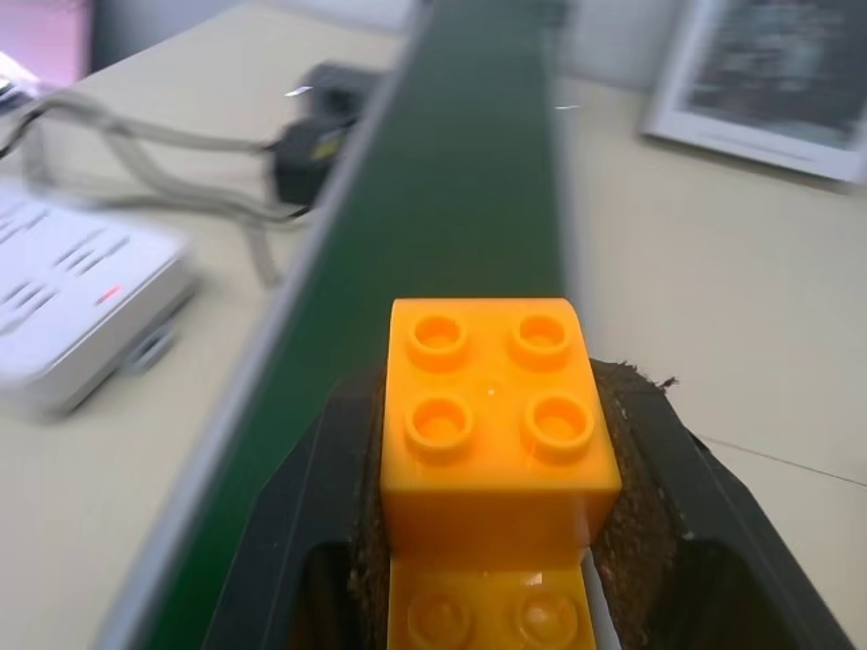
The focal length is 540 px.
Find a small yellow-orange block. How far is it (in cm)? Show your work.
Position in the image: (491, 406)
Endpoints: (500, 299), (500, 568)
Size in pixels = 568 - 299 = 269 px
Actual size ≈ 4.2 cm
Depth = focal length * actual size / size in pixels = 540 * 4.2 / 269 = 8.4 cm
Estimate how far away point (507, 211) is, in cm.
21.8
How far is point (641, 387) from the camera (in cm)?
7.8
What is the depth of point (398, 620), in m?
0.077
